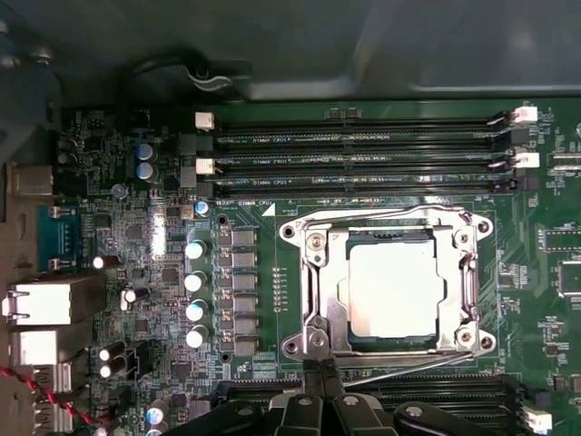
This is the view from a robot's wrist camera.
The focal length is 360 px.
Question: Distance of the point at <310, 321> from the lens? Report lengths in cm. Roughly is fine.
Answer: ~17cm

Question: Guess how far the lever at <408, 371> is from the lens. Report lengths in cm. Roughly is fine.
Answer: ~17cm

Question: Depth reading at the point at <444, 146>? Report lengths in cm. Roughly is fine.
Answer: ~17cm

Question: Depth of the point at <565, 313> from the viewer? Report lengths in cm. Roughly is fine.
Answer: ~17cm

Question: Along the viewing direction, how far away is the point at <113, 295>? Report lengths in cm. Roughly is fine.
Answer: ~17cm

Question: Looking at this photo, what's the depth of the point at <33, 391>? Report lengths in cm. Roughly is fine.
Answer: ~16cm

